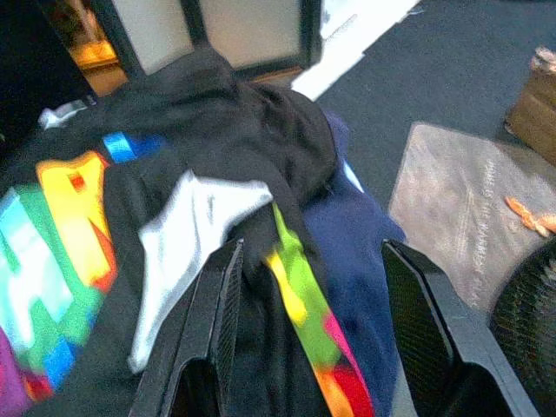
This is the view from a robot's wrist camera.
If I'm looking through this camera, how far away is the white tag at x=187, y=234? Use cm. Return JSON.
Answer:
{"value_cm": 14.7}
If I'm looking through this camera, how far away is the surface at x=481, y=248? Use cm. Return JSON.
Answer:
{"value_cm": 74.6}
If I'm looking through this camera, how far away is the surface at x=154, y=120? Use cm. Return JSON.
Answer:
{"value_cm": 23.8}
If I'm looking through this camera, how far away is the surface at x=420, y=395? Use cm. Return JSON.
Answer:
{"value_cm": 8.2}
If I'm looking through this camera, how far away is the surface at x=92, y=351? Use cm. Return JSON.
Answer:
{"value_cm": 13.3}
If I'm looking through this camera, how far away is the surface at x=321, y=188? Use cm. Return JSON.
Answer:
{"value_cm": 22.5}
